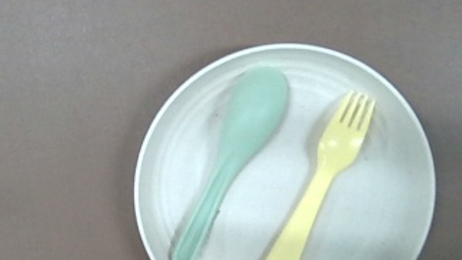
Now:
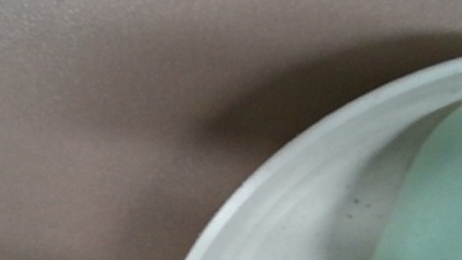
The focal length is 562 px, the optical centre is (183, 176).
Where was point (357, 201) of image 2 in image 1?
[217, 115]
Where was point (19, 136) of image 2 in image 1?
[80, 100]
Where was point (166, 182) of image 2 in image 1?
[140, 114]
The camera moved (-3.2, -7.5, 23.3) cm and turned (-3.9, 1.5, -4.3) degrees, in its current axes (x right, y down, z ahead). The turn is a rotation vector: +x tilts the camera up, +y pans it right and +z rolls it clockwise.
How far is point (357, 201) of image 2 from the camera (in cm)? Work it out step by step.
In image 1: (217, 115)
Lens distortion: small
With the camera's turn undone = (217, 115) rotated by (3.9, -1.5, 4.3) degrees = (208, 78)
Parallax in x = 208 − 357 = -149 px
Pixels from centre = 208 − 183 = 25 px
Depth = (focal length × move right − pixels from centre × move ahead) / parallax = (562 × (-3.2) − 25 × 23.3) / (-149) = (-1798.4 − 582.5) / (-149) = -2380.9 / (-149) = 16.0 cm
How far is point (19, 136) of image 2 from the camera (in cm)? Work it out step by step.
In image 1: (80, 100)
Lens distortion: small
With the camera's turn undone = (80, 100) rotated by (3.9, -1.5, 4.3) degrees = (71, 52)
Parallax in y = 52 − 136 = -84 px
Pixels from centre = 52 − 176 = -124 px
Depth = (focal length × move down − pixels from centre × move ahead) / parallax = (562 × (-7.5) − (-124) × 23.3) / (-84) = (-4215 − (-2889.2)) / (-84) = -1325.8 / (-84) = 15.8 cm
